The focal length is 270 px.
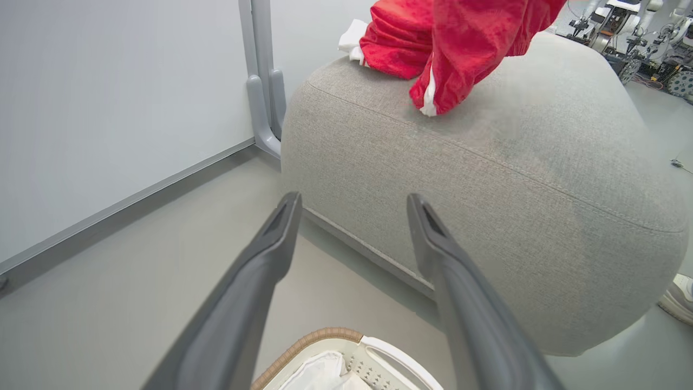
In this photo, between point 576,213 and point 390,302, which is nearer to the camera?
point 576,213

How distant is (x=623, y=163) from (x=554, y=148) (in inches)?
2.89

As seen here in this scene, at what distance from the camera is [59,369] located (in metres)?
0.301

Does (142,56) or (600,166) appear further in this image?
(142,56)

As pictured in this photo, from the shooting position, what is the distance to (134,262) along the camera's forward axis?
432 mm

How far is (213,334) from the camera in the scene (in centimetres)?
5.9

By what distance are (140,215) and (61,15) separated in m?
0.338

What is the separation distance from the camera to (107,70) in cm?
39.1

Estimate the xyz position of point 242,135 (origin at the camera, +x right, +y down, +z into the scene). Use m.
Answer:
(-0.256, -0.127, 0.652)

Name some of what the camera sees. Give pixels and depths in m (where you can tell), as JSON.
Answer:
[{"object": "white shoe", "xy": [679, 298]}, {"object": "pale wall", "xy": [108, 108], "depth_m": 0.414}, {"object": "grey upright post", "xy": [262, 81], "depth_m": 0.628}]

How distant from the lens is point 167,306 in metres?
0.393

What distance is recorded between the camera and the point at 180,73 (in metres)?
0.479

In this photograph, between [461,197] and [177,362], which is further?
[461,197]

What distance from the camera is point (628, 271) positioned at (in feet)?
0.810

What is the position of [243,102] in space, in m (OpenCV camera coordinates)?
(-0.238, -0.196, 0.612)

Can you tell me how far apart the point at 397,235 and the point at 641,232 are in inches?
9.82

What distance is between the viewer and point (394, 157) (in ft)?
1.091

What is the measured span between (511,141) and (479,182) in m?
0.059
